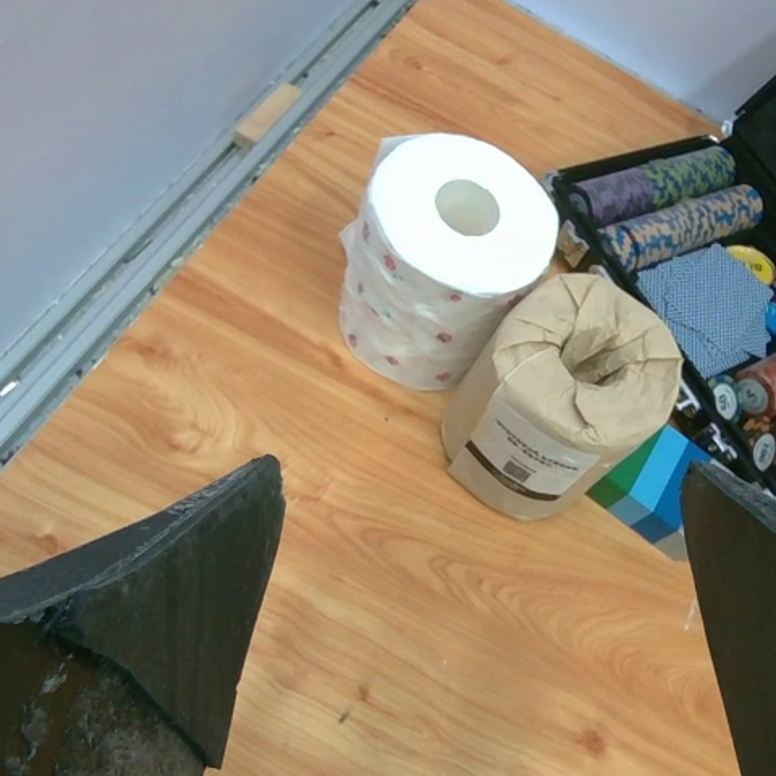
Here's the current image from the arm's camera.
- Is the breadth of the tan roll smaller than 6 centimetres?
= no
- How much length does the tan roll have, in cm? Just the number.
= 14.6
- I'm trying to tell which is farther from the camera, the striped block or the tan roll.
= striped block
